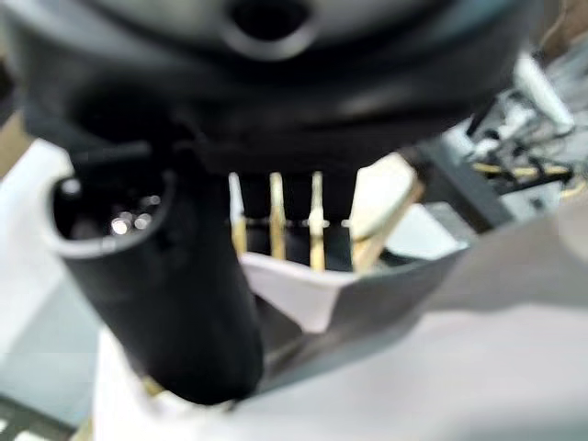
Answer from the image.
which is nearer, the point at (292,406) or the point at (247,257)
the point at (292,406)
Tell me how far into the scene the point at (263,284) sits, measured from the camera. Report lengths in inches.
roughly 3.8 inches
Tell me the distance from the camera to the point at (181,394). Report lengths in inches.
roughly 3.1 inches
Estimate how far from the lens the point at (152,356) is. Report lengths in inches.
roughly 2.8 inches
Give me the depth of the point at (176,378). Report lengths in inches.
roughly 3.0 inches
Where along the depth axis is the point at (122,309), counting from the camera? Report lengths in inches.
roughly 2.4 inches
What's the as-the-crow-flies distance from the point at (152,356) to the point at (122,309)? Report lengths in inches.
roughly 0.7 inches
